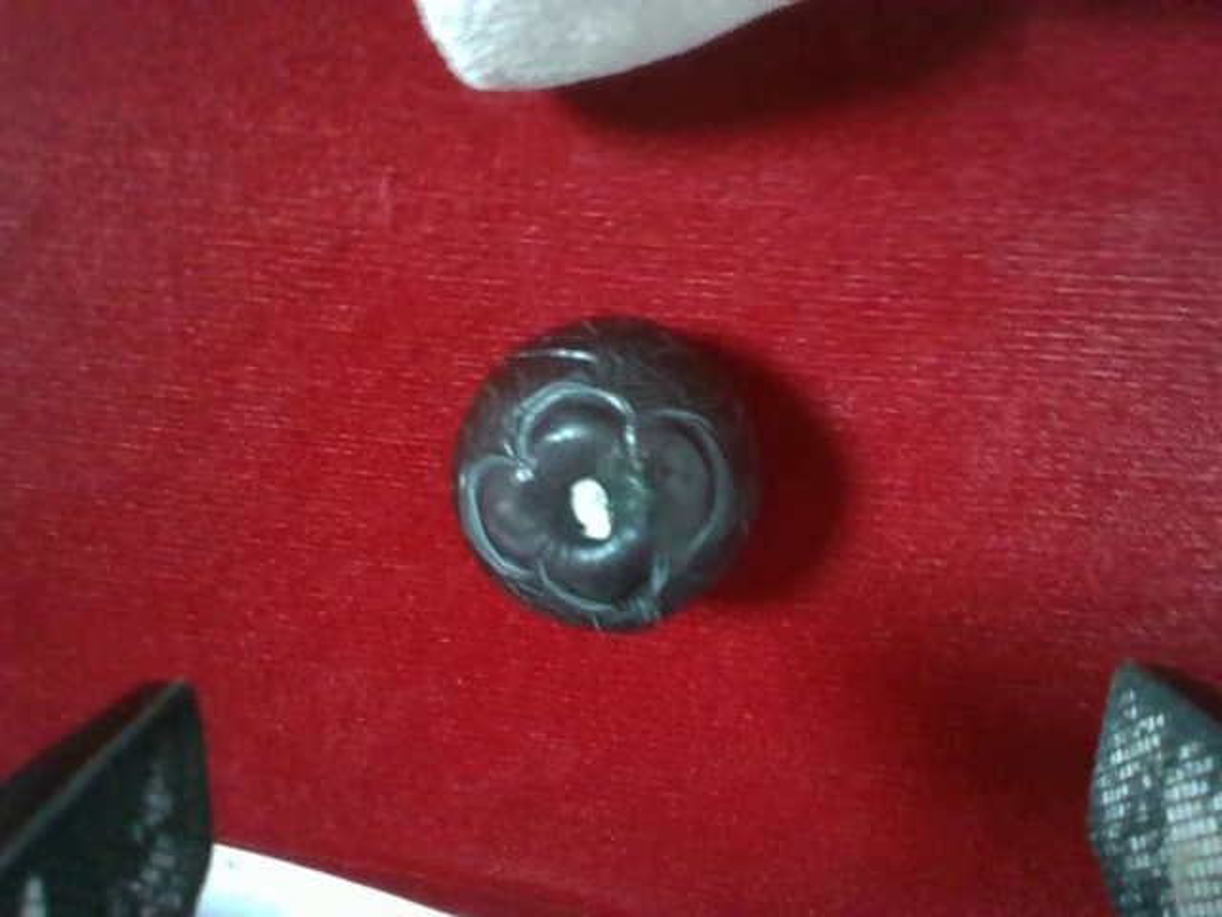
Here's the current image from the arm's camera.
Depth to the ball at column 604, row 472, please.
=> The depth is 20.5 cm.
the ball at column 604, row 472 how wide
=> Something like 5.6 cm.
